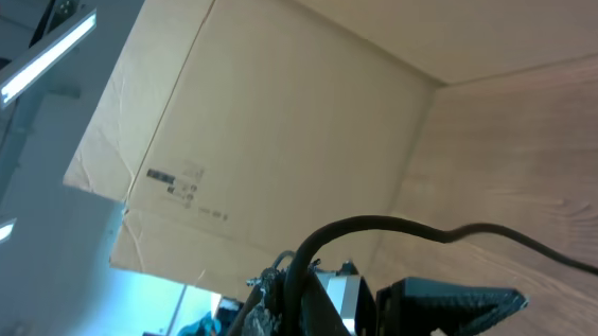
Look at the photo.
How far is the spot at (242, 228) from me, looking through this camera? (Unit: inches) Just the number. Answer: 35.1
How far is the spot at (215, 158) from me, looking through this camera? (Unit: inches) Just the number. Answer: 34.1
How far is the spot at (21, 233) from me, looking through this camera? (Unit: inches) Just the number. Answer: 117.5
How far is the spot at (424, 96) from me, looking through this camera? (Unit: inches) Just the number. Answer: 39.5
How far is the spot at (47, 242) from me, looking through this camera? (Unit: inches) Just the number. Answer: 119.5
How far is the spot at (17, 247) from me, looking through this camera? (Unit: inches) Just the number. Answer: 117.5
